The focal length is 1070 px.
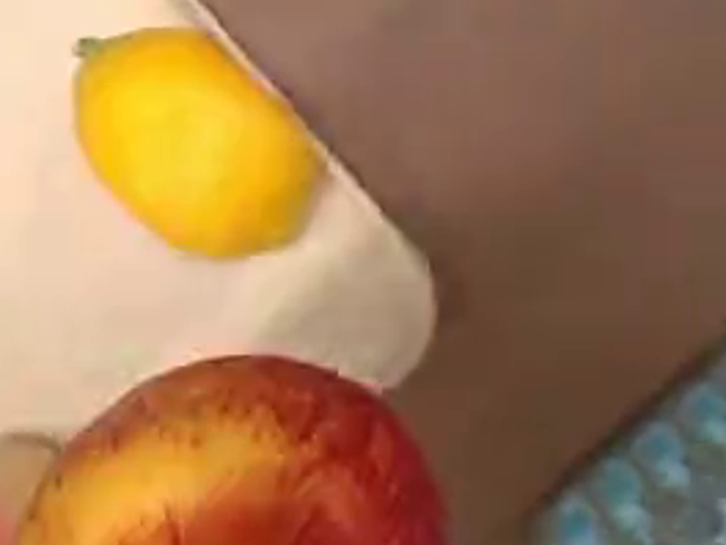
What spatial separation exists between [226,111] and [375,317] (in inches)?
4.02

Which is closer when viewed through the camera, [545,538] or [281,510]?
[281,510]

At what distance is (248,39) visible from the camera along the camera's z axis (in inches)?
14.62

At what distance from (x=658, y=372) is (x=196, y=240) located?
177mm

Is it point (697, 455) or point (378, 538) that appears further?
point (697, 455)

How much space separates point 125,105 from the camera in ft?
1.046

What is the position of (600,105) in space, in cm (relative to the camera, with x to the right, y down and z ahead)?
(8.3, -5.8, 37.7)

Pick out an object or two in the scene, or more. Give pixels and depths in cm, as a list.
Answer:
- lemon (196, 147): 31.8 cm

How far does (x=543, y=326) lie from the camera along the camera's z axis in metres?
0.389

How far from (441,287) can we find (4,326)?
161 mm

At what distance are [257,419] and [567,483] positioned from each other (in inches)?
11.37

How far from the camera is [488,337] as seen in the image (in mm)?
389

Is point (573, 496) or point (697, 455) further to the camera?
point (573, 496)

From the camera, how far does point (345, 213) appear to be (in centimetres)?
37.7

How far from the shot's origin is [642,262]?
1.266ft

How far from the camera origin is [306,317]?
38.4cm

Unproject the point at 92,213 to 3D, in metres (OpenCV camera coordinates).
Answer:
(-0.098, -0.021, 0.379)

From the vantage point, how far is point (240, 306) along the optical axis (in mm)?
384
